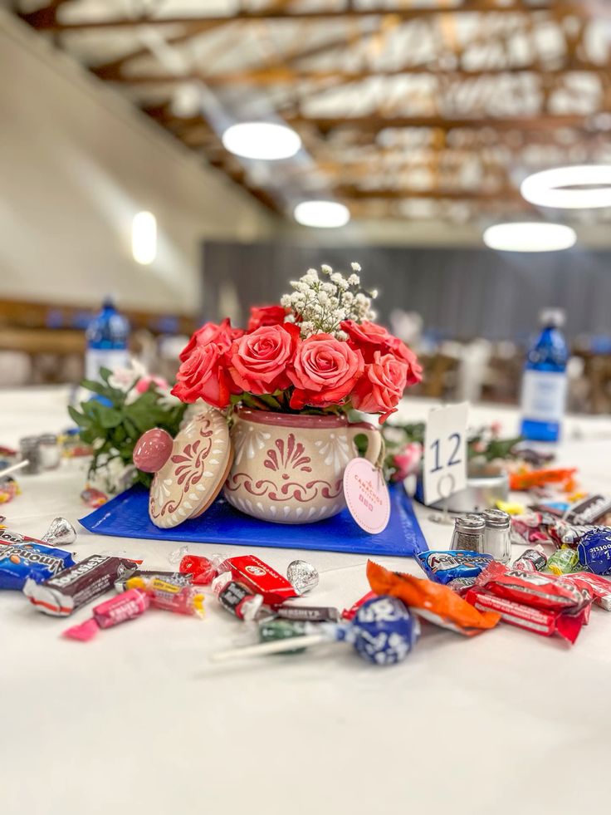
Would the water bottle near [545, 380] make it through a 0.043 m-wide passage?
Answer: no
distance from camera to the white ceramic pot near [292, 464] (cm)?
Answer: 66.9
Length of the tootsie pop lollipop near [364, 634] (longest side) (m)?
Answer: 0.118
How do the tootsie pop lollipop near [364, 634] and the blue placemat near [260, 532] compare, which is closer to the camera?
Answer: tootsie pop lollipop
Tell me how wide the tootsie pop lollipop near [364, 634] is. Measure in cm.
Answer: 2.8
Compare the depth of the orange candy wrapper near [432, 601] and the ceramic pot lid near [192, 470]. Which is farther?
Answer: ceramic pot lid
